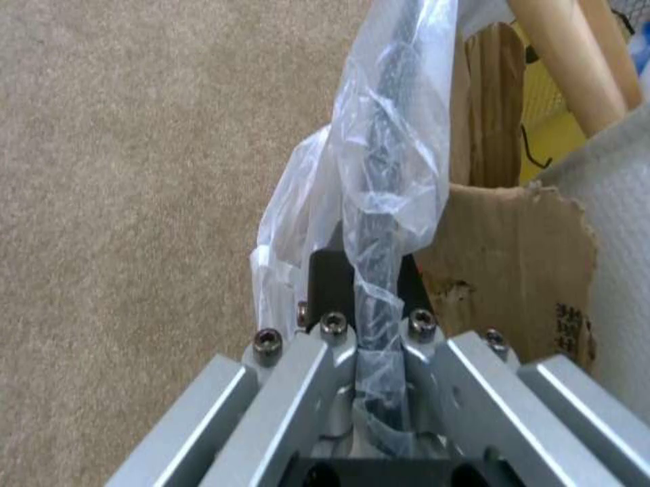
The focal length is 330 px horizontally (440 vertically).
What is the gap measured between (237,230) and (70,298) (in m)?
0.171

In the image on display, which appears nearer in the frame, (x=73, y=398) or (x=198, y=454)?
(x=198, y=454)

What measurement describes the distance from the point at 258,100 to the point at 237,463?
42.2 cm

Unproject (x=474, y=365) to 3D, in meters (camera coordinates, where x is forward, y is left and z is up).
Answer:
(0.080, -0.037, -0.022)

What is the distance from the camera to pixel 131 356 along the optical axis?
321 mm

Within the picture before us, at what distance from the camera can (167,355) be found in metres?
0.328

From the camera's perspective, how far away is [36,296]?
32.2 centimetres

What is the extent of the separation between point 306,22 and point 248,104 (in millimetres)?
150

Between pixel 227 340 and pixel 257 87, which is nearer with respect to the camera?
pixel 227 340

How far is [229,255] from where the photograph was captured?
0.370 meters

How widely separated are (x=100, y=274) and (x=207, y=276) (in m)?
0.107

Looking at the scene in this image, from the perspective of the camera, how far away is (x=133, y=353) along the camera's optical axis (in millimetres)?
323

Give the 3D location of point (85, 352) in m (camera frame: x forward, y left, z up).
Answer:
(0.315, 0.230, -0.077)

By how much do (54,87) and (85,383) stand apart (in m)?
0.272

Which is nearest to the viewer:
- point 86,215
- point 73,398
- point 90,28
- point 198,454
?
point 198,454

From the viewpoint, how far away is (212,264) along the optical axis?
1.192 feet

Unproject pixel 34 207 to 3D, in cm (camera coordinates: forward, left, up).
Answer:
(34.6, 30.6, 3.0)

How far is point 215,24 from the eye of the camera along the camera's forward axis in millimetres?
465

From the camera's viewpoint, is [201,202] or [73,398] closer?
[73,398]

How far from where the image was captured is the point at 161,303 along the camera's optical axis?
13.45 inches

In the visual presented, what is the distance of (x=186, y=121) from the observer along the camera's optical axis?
40.9 centimetres

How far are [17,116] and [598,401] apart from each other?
52.5 centimetres

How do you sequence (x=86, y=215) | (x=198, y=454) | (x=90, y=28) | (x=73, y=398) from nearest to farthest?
1. (x=198, y=454)
2. (x=73, y=398)
3. (x=86, y=215)
4. (x=90, y=28)
